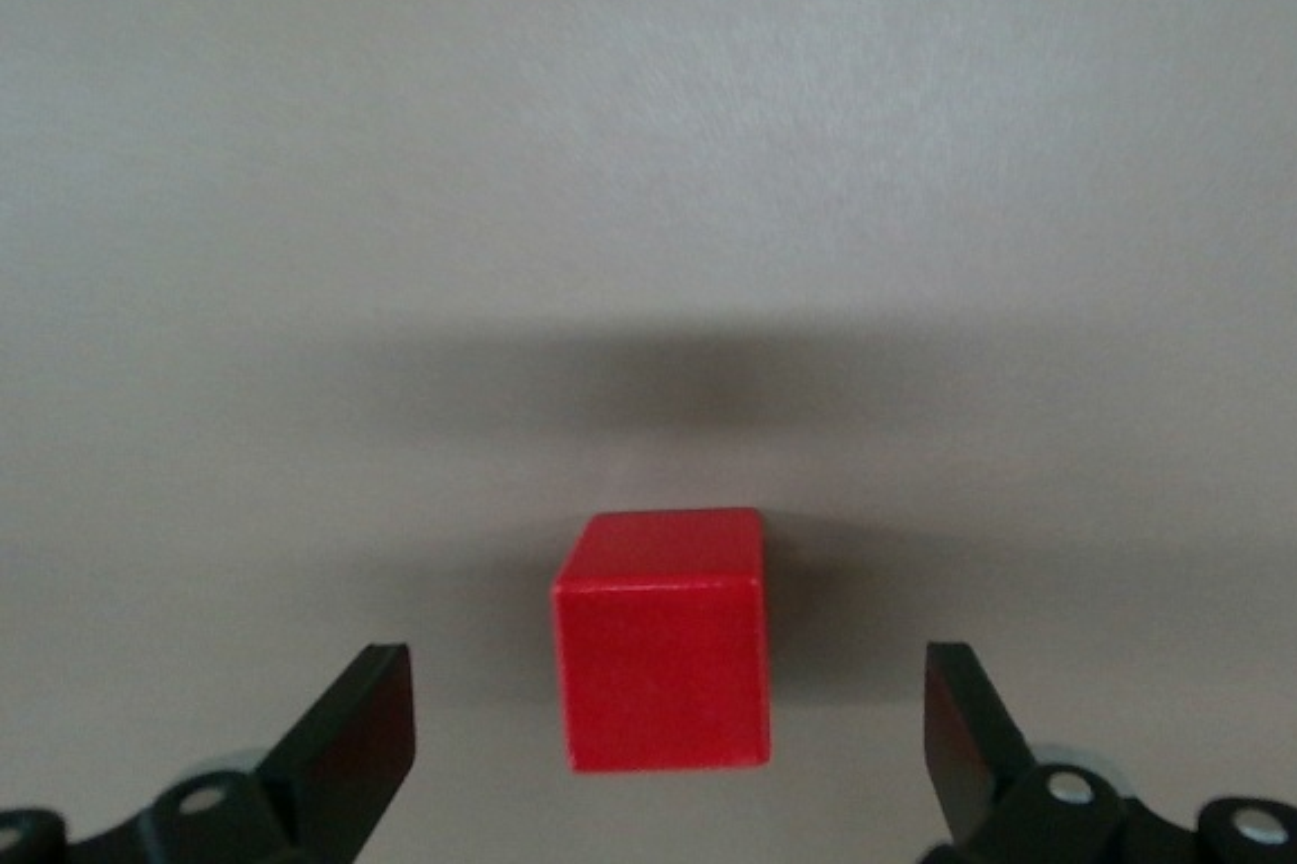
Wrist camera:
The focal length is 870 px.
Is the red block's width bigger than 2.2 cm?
yep
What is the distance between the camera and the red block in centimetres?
19.7 cm
